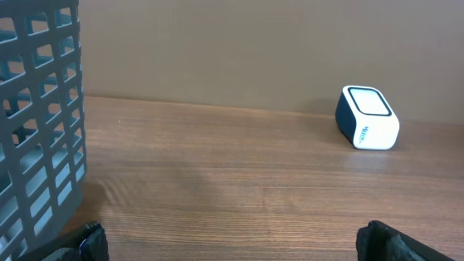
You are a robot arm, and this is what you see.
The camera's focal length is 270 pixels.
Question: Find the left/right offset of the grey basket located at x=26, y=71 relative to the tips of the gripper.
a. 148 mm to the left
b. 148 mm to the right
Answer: a.

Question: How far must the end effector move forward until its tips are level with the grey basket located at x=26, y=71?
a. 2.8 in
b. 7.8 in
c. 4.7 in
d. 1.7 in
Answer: c.

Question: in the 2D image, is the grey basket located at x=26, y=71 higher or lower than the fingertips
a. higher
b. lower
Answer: a.

